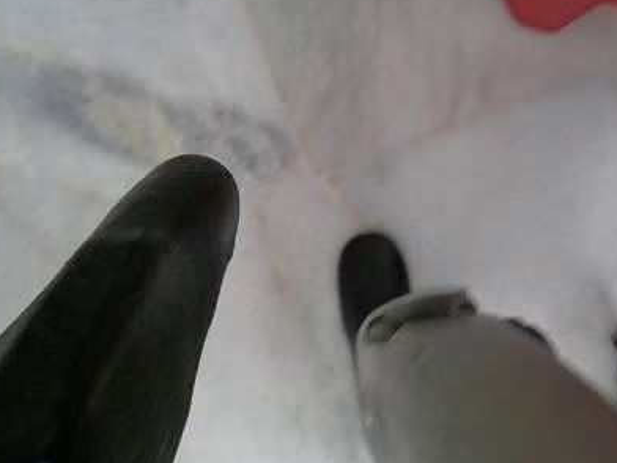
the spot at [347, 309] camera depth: 62.6 centimeters
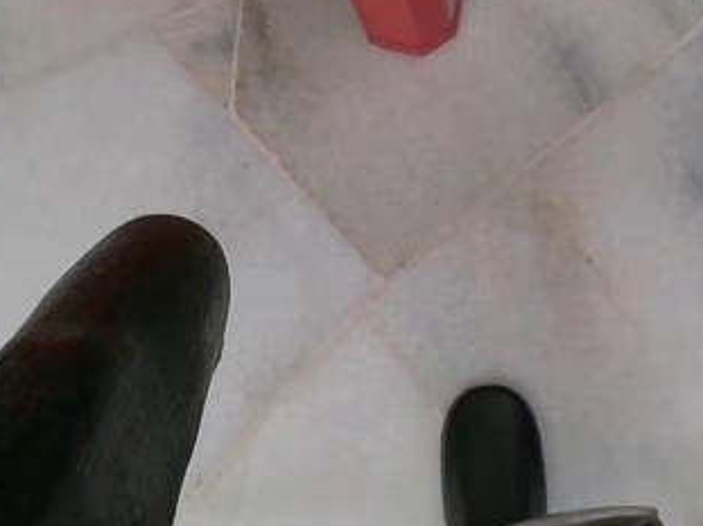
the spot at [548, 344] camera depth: 64.1 centimeters
